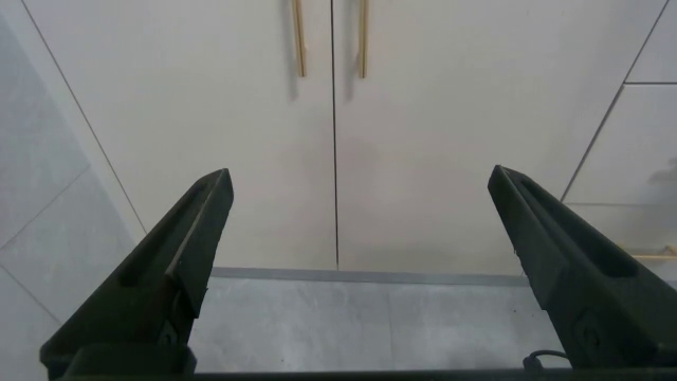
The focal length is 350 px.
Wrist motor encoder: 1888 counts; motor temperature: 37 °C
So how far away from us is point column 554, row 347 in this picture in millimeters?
743 millimeters
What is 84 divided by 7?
84 divided by 7 is 12.
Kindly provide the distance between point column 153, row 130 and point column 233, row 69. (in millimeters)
176 millimeters
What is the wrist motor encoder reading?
The wrist motor encoder reads 1888 counts.
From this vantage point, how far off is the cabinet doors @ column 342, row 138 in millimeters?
538 millimeters
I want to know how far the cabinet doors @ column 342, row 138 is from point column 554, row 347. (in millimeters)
660 millimeters
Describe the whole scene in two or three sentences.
The camera looks at pale, flat-fronted cabinets with slim gold-coloured handles, standing above a grey floor. Two dark gripper fingers reach in from the lower left and lower right. A grey tiled surface runs along the left side, and more pale panels are visible on the right.
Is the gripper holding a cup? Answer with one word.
No
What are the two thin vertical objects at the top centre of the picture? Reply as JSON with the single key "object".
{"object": "cabinet handles"}
